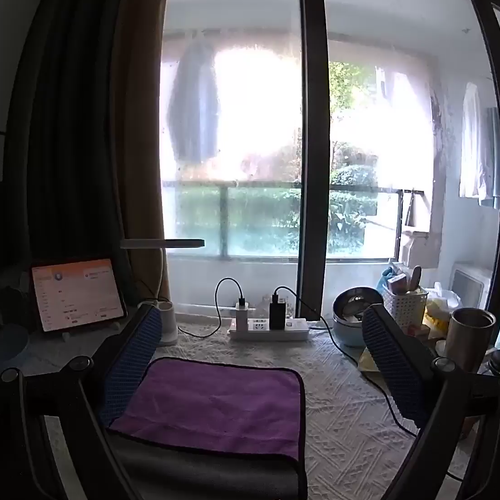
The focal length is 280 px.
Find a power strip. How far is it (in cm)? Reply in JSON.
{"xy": [296, 329], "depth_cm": 64.3}
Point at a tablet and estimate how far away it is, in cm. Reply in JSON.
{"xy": [74, 294], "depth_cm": 57.1}
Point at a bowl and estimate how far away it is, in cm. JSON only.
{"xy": [349, 307], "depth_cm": 61.9}
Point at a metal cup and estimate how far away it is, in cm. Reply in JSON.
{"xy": [462, 344], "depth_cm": 34.8}
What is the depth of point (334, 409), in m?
0.386
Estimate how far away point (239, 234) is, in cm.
83.6
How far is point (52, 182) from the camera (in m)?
0.637
